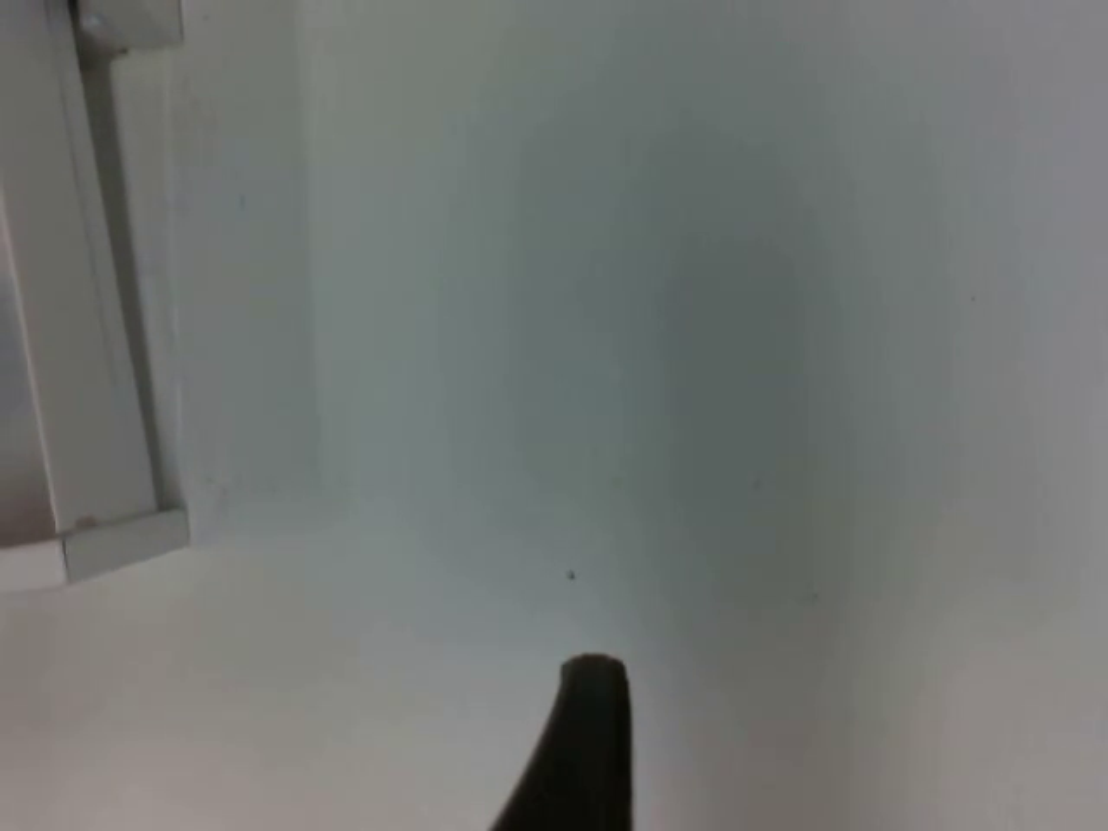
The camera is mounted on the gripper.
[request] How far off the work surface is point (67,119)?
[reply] 0.029 m.
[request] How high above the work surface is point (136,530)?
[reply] 0.022 m.
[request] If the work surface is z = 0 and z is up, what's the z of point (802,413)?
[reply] 0.000 m.
